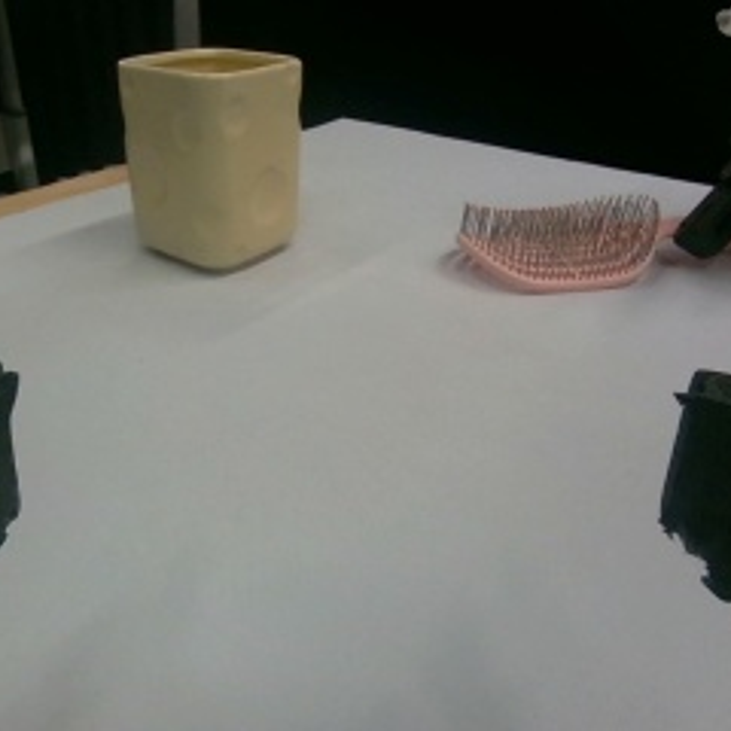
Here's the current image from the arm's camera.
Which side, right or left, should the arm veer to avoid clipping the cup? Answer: right
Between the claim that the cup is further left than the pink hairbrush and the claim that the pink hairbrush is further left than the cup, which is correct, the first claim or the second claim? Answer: the first claim
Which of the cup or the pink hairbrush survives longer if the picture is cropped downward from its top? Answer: the pink hairbrush
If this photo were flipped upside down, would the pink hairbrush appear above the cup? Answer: yes
